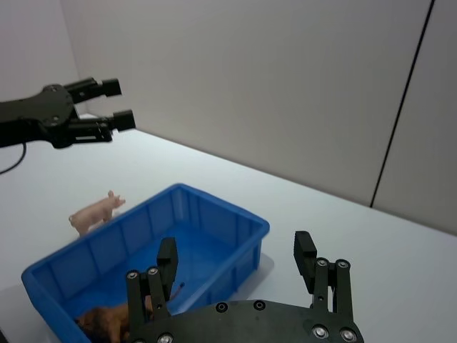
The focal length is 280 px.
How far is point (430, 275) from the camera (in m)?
0.382
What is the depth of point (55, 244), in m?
0.442
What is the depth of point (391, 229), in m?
0.464
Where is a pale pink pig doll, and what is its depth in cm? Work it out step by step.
Position in the image: (97, 212)
Edges: (74, 227), (120, 198)
Size in the image = sqrt((120 - 74)**2 + (227 - 198)**2) = 54 px
True size ~ 8.1 cm
Distance = focal length * true size / size in the image = 280 * 8.1 / 54 = 42.0 cm
